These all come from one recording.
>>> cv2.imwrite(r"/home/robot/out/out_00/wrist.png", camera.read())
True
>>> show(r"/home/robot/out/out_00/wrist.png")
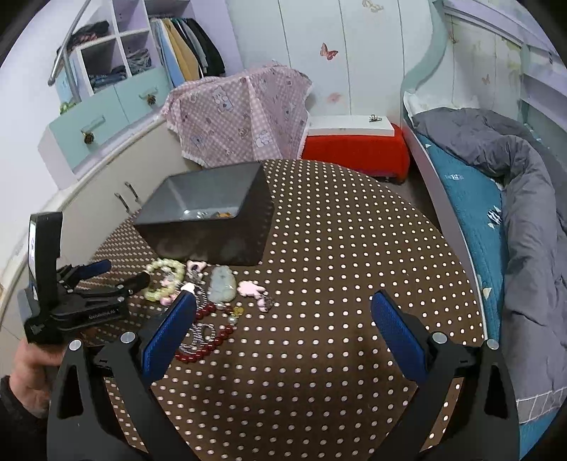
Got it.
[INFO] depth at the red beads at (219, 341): 167 millimetres
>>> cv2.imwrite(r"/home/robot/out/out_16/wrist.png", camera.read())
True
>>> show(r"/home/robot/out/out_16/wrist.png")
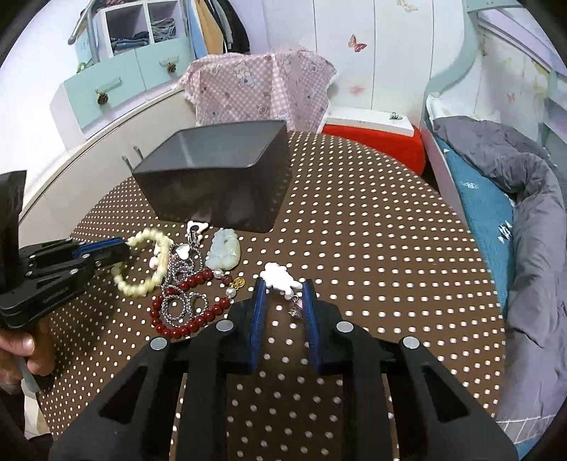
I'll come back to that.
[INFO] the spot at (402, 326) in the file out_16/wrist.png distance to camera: 123 millimetres
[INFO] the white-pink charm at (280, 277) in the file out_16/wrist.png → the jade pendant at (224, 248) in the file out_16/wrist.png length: 70 millimetres
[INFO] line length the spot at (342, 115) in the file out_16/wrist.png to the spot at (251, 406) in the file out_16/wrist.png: 1451 millimetres
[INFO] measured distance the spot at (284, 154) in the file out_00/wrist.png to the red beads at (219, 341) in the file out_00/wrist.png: 993 millimetres
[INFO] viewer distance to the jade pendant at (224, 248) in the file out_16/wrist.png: 177 millimetres
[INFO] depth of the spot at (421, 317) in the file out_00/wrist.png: 148 millimetres
